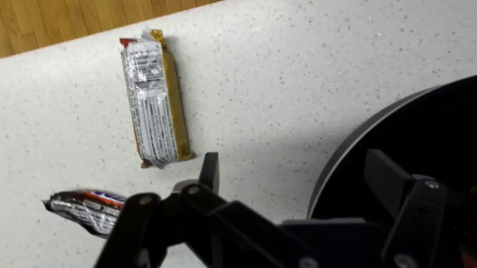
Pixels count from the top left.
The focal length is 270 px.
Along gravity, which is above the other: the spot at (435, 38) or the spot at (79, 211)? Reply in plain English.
The spot at (79, 211) is higher.
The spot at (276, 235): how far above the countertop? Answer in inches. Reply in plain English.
It's 6.8in up.
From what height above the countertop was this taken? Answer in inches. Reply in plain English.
The camera is at 9.8in.
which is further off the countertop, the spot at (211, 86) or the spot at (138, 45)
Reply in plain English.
It's the spot at (138, 45).
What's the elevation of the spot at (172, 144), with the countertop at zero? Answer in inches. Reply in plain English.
It's 0.9in up.
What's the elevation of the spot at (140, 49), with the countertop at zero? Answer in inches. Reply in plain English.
Its height is 1.0in.
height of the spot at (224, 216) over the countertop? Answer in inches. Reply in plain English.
It's 6.5in up.
